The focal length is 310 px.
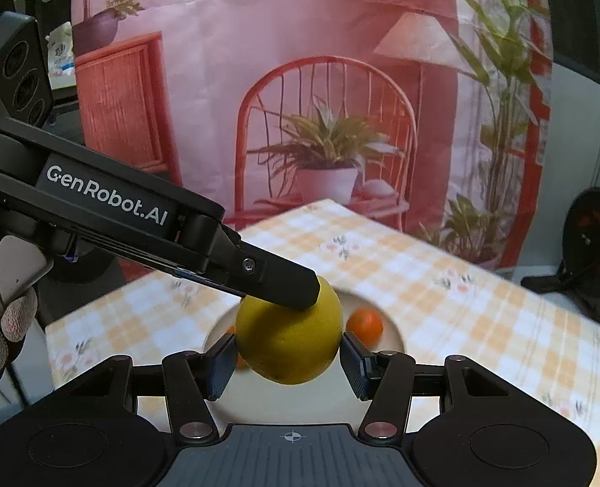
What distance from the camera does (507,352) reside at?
28.9 cm

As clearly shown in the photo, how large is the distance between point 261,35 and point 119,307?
552 millimetres

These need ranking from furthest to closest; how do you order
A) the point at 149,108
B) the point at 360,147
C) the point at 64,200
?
1. the point at 360,147
2. the point at 149,108
3. the point at 64,200

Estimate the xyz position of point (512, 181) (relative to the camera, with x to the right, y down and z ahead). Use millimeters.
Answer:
(630, -193, 764)

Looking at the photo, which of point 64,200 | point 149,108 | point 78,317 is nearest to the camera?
point 64,200

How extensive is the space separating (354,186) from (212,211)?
2.170 feet

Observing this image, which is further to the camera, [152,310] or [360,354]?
[152,310]

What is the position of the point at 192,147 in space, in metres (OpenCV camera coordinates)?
(-0.222, -0.203, 0.613)

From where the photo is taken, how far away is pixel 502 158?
0.729m

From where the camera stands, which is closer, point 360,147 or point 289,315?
point 289,315

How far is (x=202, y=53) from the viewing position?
20.47 inches

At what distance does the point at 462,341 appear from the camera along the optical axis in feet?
1.024

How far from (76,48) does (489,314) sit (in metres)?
0.876

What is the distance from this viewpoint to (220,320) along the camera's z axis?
321 mm

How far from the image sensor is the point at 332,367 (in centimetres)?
29.0

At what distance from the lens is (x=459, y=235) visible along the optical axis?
829 millimetres

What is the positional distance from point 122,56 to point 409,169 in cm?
69.4

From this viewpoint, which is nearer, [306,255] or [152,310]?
[152,310]

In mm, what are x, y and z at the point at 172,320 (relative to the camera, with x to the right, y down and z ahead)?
(-158, 94, 358)

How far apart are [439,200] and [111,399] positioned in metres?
0.842

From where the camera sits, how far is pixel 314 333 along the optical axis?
0.410ft

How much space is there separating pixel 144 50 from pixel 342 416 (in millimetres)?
683

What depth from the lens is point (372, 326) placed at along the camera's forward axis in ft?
0.979
